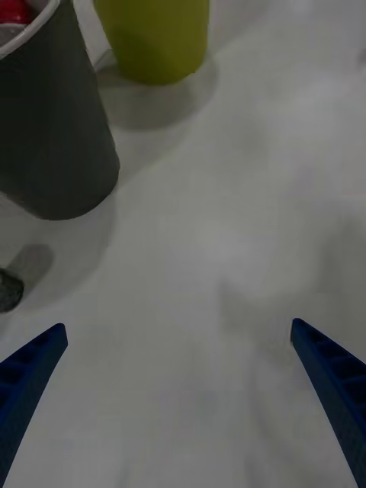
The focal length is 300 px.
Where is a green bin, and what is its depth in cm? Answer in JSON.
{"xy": [153, 39], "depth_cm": 41.6}
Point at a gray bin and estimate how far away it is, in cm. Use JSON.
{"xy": [45, 137], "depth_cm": 27.2}
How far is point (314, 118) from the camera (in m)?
0.437
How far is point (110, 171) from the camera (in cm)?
39.5
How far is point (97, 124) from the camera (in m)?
0.328
